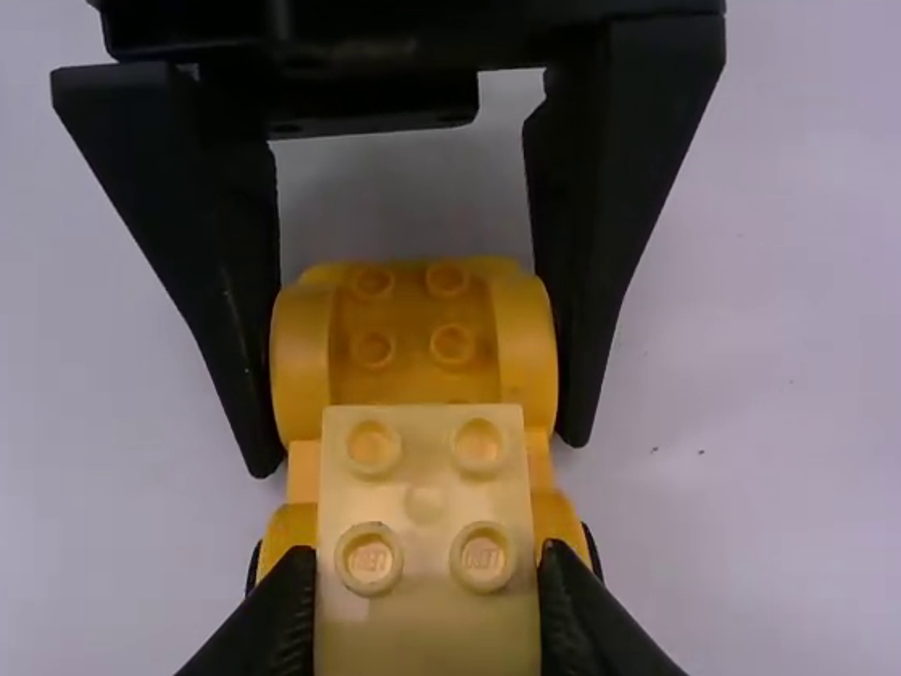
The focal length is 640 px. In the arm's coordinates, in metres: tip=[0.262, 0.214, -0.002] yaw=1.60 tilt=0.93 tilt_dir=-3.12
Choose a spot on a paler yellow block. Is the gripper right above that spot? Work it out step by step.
Paler yellow block: at (424, 492)
Where the gripper would land: (427, 579)
Error right in the picture ≈ -0.001 m
Error up in the picture ≈ 0.012 m
Picture right, in the arm's axes = (cos(yaw), sin(yaw)) = (cos(1.60), sin(1.60)) = (-0.029, 1.000)
Picture up, in the arm's axes = (-sin(yaw), cos(yaw)) = (-1.000, -0.029)
Move = error right × picture right + error up × picture up = -0.001 × (-0.029, 1.000) + 0.012 × (-1.000, -0.029) = (-0.012, -0.001) m
Goal = tip + move = (0.262, 0.214) + (-0.012, -0.001) = (0.250, 0.213) m
Distance to move = √((-0.012)² + (-0.001)²) = 0.012 m
Lined up (within 0.02 m)? 0.012 < 0.02, so yes
